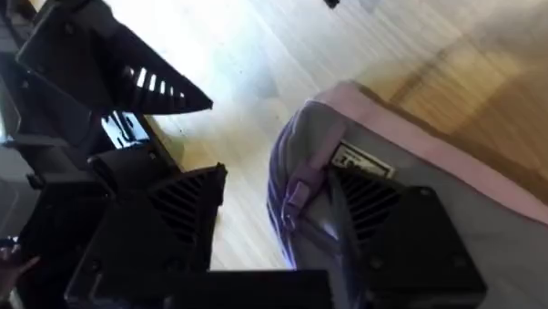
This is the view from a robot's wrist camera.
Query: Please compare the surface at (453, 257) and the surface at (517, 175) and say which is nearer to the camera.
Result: The surface at (453, 257)
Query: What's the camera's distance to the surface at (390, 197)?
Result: 14.1 cm
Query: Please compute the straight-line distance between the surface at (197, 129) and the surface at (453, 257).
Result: 28.4 cm
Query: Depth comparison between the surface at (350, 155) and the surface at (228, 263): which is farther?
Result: The surface at (228, 263)
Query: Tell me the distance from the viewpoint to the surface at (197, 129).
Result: 35.1 cm
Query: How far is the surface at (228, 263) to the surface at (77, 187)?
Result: 17.6 cm
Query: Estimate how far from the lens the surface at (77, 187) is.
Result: 30.5 cm
